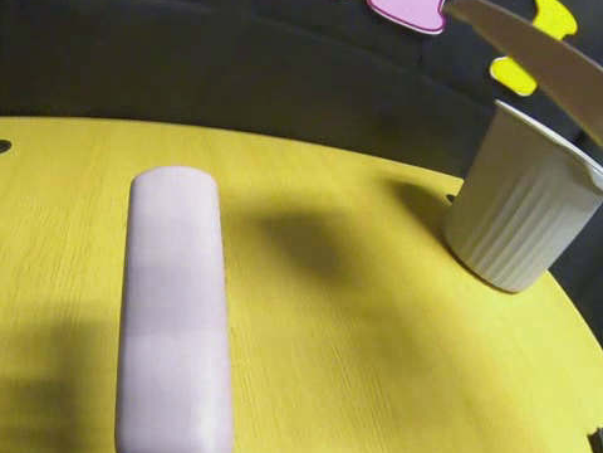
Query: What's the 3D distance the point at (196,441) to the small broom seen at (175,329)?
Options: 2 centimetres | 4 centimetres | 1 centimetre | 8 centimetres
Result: 4 centimetres
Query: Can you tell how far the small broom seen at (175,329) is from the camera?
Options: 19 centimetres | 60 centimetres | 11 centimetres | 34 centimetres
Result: 11 centimetres
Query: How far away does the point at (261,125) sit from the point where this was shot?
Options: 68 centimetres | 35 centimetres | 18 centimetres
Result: 68 centimetres
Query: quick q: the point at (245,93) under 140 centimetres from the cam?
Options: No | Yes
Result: Yes
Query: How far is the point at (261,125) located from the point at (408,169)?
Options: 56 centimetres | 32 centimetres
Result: 32 centimetres
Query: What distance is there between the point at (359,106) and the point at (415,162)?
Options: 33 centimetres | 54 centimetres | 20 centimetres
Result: 20 centimetres
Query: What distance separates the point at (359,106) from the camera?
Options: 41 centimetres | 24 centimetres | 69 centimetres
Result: 69 centimetres
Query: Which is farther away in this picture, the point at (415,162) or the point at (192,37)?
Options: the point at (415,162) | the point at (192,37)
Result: the point at (415,162)
